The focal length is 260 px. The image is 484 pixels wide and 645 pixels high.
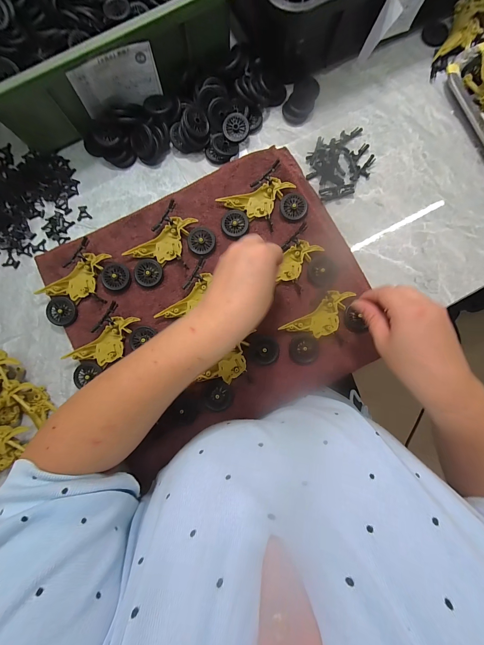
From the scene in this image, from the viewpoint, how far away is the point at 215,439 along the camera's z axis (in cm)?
27.1

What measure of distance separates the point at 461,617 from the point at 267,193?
41.3cm

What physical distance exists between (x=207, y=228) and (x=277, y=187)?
4.41 inches

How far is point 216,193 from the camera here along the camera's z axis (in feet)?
1.21

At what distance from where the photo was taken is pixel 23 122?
34.5 centimetres

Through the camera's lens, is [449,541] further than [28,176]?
No

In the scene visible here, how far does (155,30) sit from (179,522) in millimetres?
506

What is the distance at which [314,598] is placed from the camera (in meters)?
0.15

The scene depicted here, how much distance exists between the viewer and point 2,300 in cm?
36.0

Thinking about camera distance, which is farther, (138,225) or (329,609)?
(138,225)

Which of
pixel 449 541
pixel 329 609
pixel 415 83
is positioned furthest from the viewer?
pixel 415 83

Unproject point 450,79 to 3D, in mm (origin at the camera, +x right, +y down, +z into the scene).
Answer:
(302, -352, 378)

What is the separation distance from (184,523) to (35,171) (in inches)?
18.87

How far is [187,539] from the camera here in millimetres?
192

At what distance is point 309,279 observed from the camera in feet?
1.16

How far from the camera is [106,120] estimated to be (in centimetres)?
35.6

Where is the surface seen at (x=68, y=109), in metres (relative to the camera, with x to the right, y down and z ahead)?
(-0.226, -0.276, 0.338)

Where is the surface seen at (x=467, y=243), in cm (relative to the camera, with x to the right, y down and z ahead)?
(31.7, -11.1, 36.6)

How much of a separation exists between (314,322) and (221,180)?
0.24m

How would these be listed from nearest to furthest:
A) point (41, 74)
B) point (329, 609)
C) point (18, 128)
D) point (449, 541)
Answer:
point (329, 609)
point (449, 541)
point (41, 74)
point (18, 128)

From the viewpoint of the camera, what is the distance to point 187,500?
219 millimetres

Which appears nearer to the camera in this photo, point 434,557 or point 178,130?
point 434,557

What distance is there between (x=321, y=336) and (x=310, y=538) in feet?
0.71
